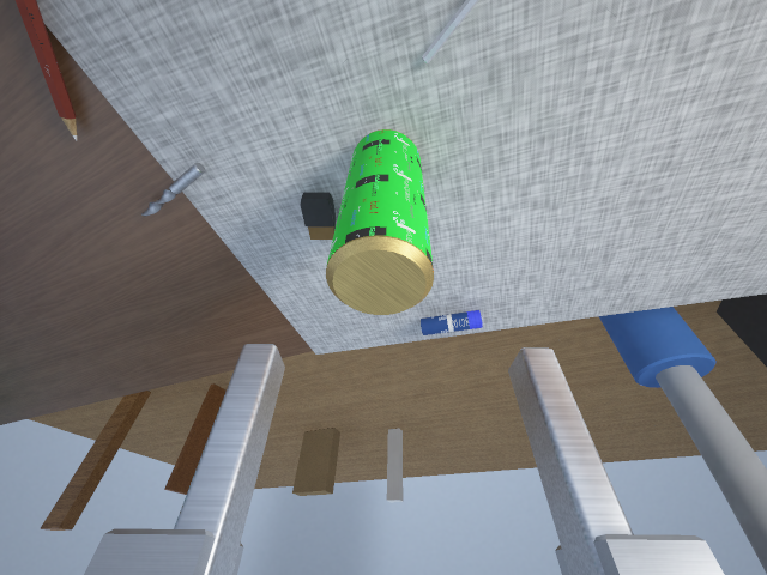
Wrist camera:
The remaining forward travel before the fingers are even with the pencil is one hundred seventy-four millimetres.
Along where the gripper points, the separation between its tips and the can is fifty-three millimetres.
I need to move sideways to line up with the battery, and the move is seventy-two millimetres right.
